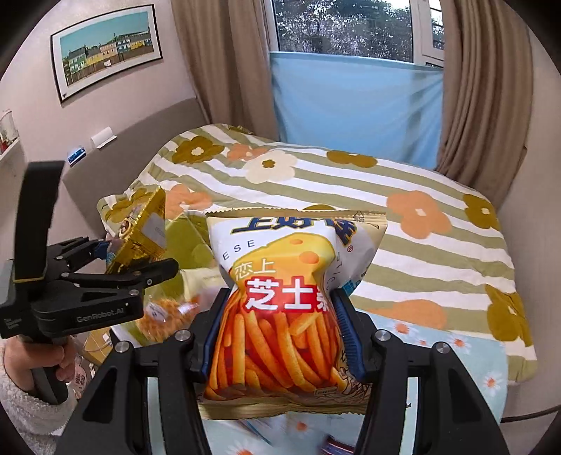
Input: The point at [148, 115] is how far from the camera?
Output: 987 millimetres
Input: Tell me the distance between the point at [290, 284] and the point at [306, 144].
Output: 1505 millimetres
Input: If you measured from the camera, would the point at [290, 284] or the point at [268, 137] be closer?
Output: The point at [290, 284]
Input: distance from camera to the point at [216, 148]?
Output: 1158 millimetres
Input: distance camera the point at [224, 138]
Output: 1237 millimetres
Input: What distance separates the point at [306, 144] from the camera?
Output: 1413 millimetres
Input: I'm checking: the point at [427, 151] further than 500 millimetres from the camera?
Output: Yes
